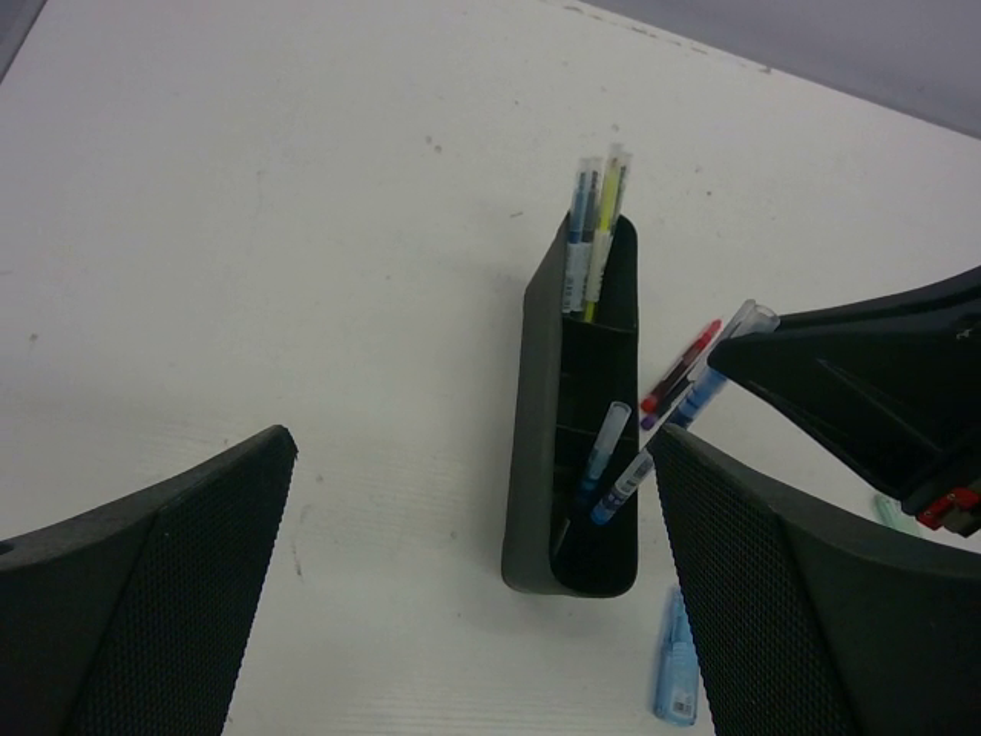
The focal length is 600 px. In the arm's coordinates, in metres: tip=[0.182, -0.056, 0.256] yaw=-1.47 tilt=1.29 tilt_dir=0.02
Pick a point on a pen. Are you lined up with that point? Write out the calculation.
Pen: pixel (618, 413)
Spot straight below the gripper: (376, 577)
Offset right in the image ≈ 0.110 m
Offset up in the image ≈ 0.073 m
Image right, in the arm's axes = (cos(yaw), sin(yaw)) = (cos(-1.47), sin(-1.47)) = (0.101, -0.995)
Image up, in the arm's axes = (-sin(yaw), cos(yaw)) = (0.995, 0.101)
Move = offset right × image right + offset up × image up = 0.110 × (0.101, -0.995) + 0.073 × (0.995, 0.101) = (0.084, -0.102) m
Target = tip + move = (0.182, -0.056) + (0.084, -0.102) = (0.266, -0.158) m
Distance to move = √(0.084² + (-0.102)²) = 0.132 m
Lined up (within 0.02 m)? 0.132 ≥ 0.02, so no
